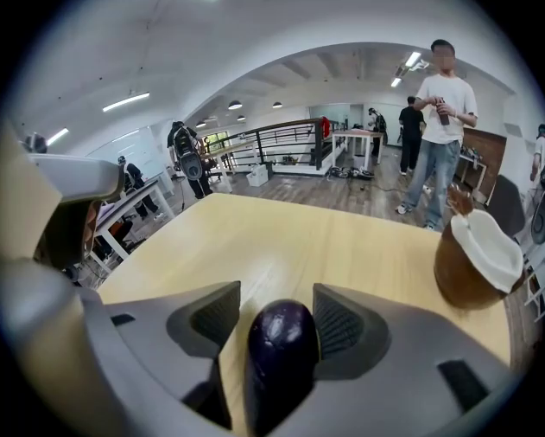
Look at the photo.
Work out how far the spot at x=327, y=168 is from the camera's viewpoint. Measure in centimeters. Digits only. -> 241.5
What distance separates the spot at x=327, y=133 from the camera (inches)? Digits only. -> 85.4
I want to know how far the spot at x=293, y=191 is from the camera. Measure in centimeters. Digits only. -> 197.0
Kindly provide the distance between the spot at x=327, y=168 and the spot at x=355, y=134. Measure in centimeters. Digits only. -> 83.8
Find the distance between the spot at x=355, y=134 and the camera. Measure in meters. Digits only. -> 1.893
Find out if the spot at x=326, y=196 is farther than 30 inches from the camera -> yes
